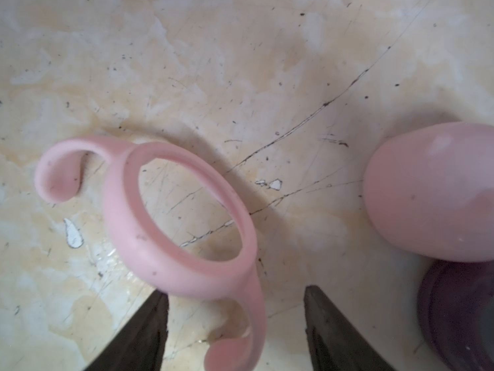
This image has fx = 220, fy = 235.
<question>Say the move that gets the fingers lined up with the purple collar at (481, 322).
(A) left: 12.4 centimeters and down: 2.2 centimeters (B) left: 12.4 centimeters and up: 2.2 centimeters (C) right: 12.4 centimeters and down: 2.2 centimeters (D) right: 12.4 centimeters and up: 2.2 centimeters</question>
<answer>(C)</answer>
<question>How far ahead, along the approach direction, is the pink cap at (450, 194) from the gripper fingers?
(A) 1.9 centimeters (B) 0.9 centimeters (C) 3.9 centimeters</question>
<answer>(A)</answer>
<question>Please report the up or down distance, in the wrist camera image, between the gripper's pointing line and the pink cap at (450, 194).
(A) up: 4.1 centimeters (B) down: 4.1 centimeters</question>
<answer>(A)</answer>
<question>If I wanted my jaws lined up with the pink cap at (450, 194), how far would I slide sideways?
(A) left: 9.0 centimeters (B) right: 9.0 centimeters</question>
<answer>(B)</answer>
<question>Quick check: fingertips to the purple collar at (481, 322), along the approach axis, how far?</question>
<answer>0.9 centimeters</answer>
